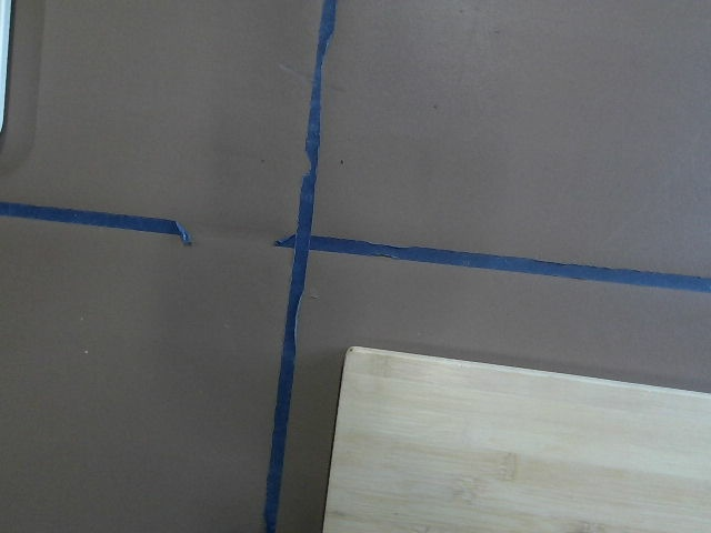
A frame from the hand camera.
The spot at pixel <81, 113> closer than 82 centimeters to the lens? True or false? True
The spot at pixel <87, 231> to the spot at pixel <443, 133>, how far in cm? 26.0 centimeters
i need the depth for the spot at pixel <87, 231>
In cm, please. 36.4 centimeters
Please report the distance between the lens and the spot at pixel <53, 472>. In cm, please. 36.8 centimeters
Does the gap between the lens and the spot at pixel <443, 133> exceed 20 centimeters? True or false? True
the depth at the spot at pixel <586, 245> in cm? 35.1 centimeters
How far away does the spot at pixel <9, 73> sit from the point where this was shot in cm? 36.5 centimeters
